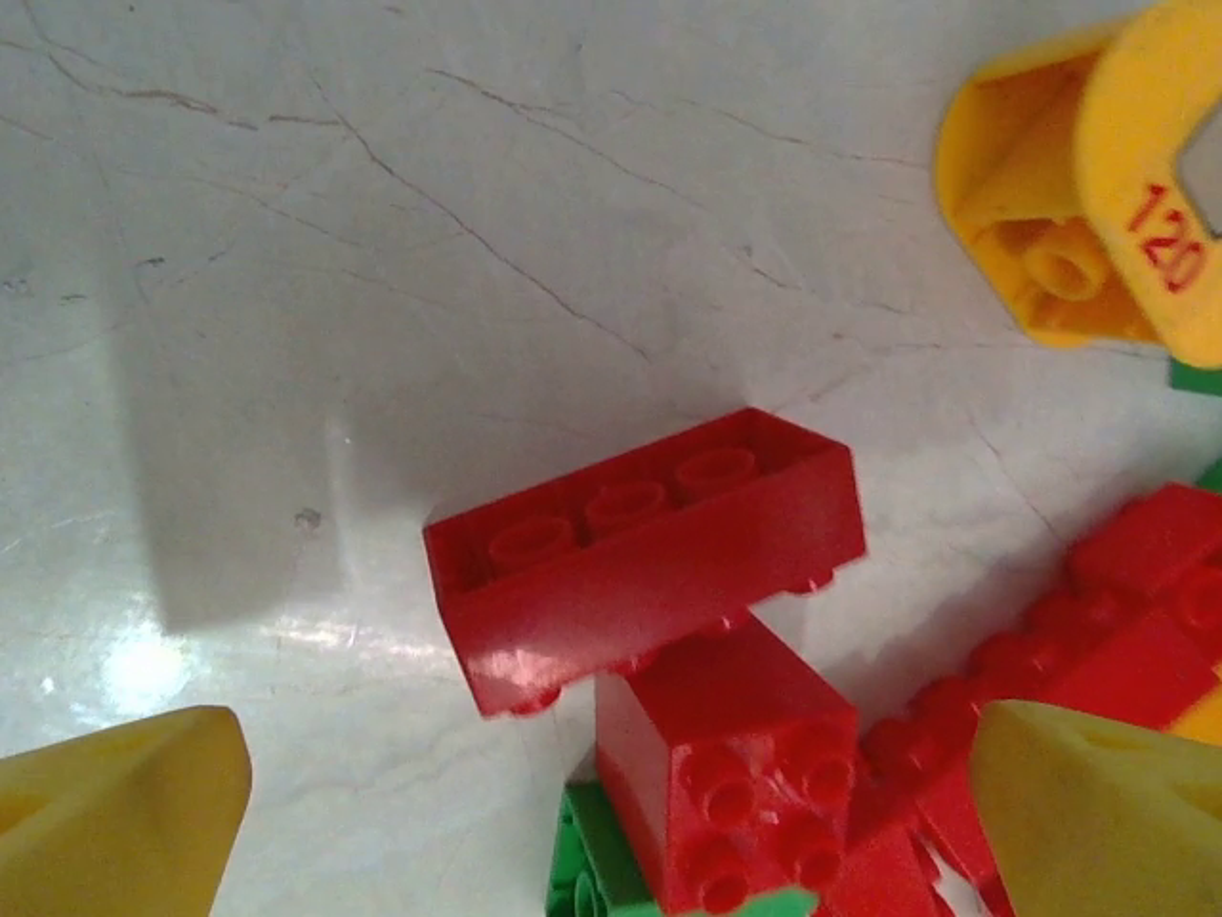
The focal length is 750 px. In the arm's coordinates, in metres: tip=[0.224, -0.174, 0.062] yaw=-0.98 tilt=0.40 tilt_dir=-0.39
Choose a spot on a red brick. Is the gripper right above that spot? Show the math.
Red brick: at (640, 554)
Going straight down, the gripper lands at: (573, 689)
Offset right in the image: about 0.011 m
Offset up in the image: about 0.019 m
Image right, in the arm's axes = (cos(yaw), sin(yaw)) = (cos(-0.98), sin(-0.98)) = (0.557, -0.830)
Image up, in the arm's axes = (-sin(yaw), cos(yaw)) = (0.830, 0.557)
Move = offset right * image right + offset up * image up = 0.011 * (0.557, -0.830) + 0.019 * (0.830, 0.557) = (0.022, 0.001) m
Target = tip + move = (0.224, -0.174) + (0.022, 0.001) = (0.246, -0.173) m
Distance to move = sqrt(0.022^2 + 0.001^2) = 0.022 m
Lined up (within 0.02 m)? 0.022 >= 0.02, so no
